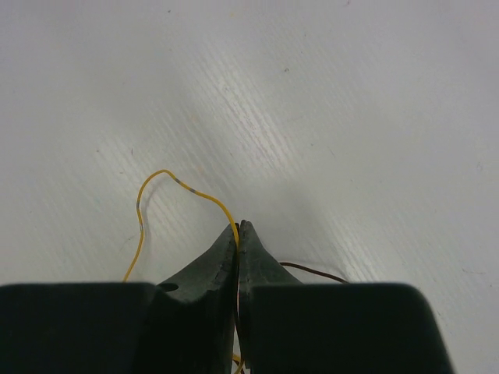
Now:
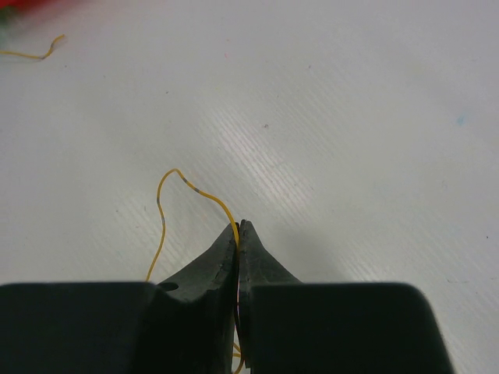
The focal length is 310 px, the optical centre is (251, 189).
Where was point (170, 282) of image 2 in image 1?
on the gripper
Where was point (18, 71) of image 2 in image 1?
out of view
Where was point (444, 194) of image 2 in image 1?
[476, 175]
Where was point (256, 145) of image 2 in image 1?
[268, 92]
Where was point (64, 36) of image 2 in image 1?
out of view
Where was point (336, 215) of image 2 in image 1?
[351, 185]
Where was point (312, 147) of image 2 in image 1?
[334, 102]
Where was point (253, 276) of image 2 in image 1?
on the gripper
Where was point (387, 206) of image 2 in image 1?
[411, 181]
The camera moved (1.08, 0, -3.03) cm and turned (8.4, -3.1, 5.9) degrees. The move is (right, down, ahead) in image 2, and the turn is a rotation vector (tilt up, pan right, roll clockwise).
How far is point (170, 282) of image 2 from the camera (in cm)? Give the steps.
In image 1: it moves with the camera, so can't triangulate
Depth ~ 7.8 cm
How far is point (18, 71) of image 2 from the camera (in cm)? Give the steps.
In image 1: out of view, so can't triangulate
Depth ~ 23.9 cm
